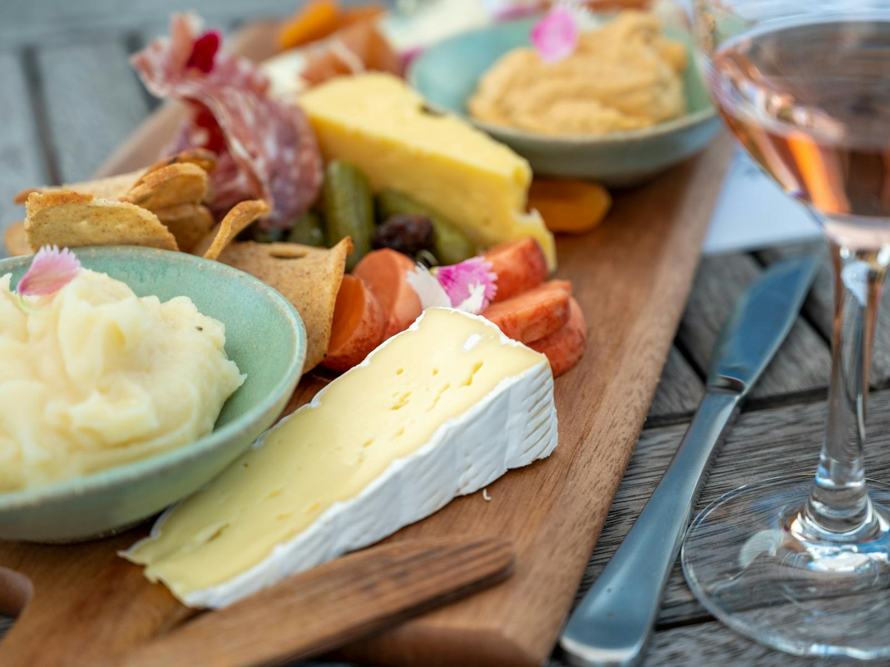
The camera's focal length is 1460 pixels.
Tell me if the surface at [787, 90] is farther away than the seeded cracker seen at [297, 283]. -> no
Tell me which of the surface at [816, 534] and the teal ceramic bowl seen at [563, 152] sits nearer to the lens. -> the surface at [816, 534]
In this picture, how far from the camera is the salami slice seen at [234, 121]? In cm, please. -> around 50.9 centimetres
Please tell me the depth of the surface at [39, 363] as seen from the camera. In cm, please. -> around 37.5 centimetres
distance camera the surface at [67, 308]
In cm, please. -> around 37.2 centimetres
